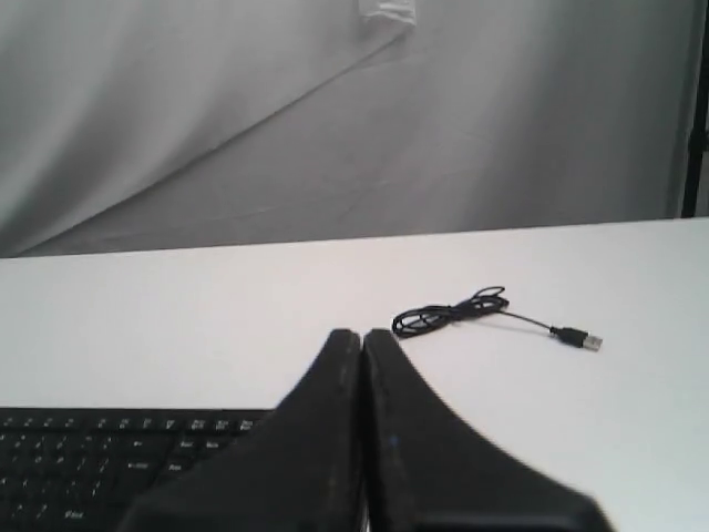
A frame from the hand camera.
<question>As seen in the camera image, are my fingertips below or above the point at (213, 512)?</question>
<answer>Above</answer>
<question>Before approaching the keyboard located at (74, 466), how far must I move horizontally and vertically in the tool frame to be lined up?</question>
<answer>Left 198mm; down 212mm</answer>
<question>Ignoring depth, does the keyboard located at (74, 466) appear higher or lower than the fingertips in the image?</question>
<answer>Lower</answer>
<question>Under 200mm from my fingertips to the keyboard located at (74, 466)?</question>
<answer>No</answer>
